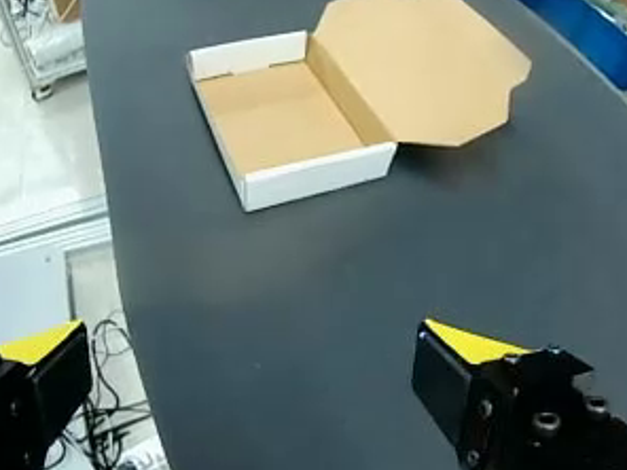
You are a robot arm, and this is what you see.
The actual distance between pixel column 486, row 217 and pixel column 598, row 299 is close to 14.1 cm.
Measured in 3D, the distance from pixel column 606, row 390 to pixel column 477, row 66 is 33.5 cm.
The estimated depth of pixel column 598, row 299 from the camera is 35.7 cm.
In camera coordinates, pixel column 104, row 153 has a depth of 40.4 cm.
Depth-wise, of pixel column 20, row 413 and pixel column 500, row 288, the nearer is pixel column 20, row 413.
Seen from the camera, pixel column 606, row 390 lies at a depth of 30.9 cm.
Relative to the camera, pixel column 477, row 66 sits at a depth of 41.4 cm.
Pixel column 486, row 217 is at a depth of 39.9 cm.
